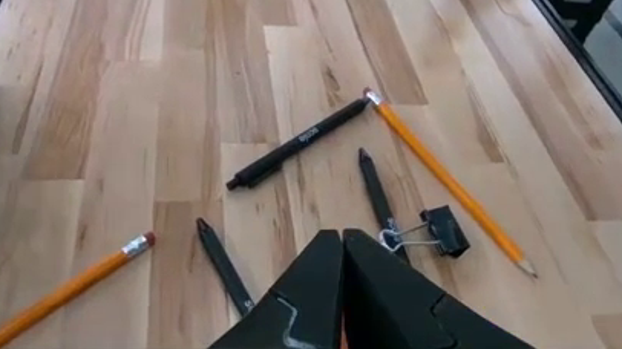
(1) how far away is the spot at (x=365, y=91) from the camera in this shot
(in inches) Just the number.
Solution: 16.1
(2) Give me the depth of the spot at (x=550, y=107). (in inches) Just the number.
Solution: 17.5
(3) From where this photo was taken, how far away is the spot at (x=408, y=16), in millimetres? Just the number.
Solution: 499
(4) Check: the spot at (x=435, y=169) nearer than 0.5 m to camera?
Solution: Yes
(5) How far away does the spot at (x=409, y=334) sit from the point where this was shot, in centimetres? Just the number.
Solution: 6.3
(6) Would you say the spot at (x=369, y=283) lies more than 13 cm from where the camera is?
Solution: No
